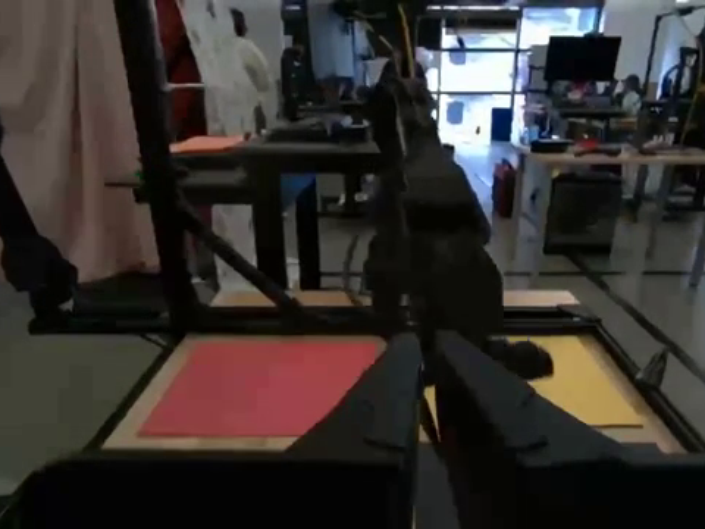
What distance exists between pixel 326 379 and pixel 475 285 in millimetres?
366

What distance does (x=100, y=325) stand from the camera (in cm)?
79.7

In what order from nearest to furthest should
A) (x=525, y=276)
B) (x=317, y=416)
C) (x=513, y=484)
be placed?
(x=513, y=484) → (x=317, y=416) → (x=525, y=276)

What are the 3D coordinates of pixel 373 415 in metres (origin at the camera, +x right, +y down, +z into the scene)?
(0.003, 0.021, 0.066)

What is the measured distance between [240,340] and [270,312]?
0.072 meters

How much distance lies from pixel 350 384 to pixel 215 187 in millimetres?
460

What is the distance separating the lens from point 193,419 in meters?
0.623

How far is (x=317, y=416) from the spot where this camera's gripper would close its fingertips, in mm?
549

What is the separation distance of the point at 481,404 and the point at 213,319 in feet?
2.602

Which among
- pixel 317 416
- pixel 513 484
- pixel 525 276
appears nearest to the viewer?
pixel 513 484

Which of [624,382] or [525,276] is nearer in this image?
[624,382]

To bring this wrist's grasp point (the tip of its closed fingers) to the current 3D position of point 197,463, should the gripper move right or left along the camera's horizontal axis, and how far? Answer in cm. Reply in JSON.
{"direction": "left", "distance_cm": 2.8}

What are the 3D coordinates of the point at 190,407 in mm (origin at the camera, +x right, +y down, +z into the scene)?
(-214, 189, 644)

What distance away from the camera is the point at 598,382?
664mm

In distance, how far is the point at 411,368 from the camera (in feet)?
0.273

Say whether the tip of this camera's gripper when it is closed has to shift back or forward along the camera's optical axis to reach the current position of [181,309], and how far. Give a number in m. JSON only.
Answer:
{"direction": "forward", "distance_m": 0.691}

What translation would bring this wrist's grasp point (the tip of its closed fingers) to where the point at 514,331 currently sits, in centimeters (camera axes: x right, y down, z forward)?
(25.5, 9.3, 67.9)

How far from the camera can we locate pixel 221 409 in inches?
25.28

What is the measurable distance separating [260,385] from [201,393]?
0.261 ft

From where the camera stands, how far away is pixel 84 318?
81.2 cm

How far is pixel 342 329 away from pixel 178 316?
27.1cm

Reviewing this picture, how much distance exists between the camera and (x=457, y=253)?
1.268 feet

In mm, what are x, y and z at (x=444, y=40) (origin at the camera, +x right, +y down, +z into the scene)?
(853, -2075, 4397)

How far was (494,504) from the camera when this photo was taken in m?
0.063

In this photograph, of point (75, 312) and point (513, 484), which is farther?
point (75, 312)

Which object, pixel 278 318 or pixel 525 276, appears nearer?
pixel 278 318

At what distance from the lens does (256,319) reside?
32.20 inches
